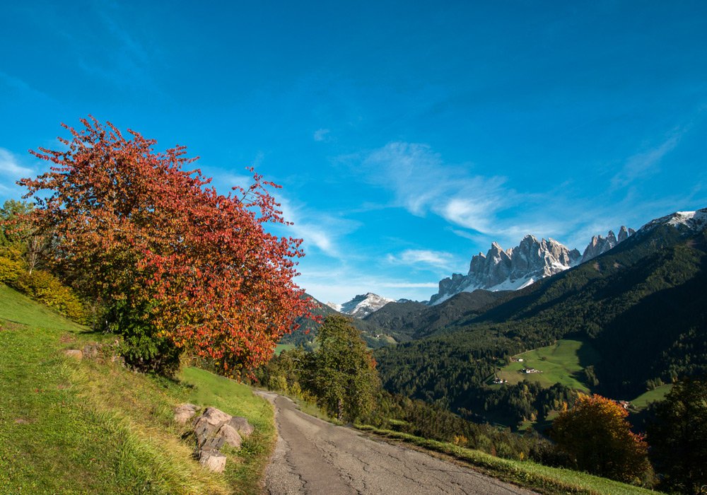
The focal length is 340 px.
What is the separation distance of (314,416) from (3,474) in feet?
170

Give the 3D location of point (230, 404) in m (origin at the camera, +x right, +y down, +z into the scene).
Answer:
(-11.34, 14.55, 31.78)

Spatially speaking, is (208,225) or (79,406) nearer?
(79,406)

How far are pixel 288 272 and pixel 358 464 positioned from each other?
993cm

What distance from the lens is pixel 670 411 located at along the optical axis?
4525cm

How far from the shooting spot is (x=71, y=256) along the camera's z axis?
15.7 meters

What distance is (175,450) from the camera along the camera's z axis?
1179cm

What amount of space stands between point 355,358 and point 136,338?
32.5 metres

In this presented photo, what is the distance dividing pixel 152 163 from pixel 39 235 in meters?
5.97

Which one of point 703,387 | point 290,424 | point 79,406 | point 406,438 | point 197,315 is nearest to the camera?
point 79,406

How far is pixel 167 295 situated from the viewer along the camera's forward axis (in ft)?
42.9

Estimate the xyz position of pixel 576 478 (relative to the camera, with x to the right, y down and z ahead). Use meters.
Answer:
(11.46, 11.86, 17.66)

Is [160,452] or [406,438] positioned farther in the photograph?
[406,438]

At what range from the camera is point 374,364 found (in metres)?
49.8

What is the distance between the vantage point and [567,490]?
13.6 meters

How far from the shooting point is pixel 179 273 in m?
12.9

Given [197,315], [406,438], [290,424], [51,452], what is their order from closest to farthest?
[51,452] → [197,315] → [406,438] → [290,424]

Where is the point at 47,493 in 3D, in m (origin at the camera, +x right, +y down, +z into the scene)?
(-6.08, 4.90, 6.84)

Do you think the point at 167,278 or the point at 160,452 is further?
the point at 167,278

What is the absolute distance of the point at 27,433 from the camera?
8312mm

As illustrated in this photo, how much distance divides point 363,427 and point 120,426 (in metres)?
31.3

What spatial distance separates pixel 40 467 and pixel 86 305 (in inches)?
1770

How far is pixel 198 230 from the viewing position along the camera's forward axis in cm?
1423
